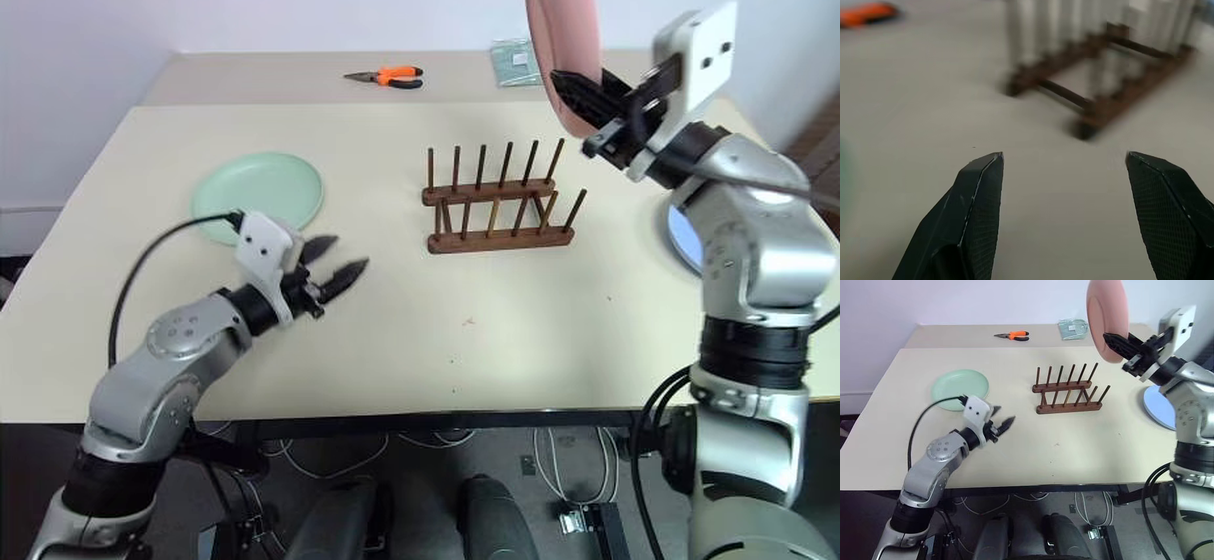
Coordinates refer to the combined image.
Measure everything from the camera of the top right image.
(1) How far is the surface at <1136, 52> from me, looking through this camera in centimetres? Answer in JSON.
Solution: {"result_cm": 35.0}
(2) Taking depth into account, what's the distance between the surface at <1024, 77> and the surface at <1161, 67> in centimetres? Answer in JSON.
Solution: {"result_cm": 14.8}
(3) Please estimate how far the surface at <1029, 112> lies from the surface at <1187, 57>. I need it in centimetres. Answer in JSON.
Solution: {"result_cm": 20.7}
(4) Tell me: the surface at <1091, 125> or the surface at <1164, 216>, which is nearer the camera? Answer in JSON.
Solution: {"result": "surface at <1164, 216>"}
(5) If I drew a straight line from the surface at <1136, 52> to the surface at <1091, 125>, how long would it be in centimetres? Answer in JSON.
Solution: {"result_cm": 18.5}
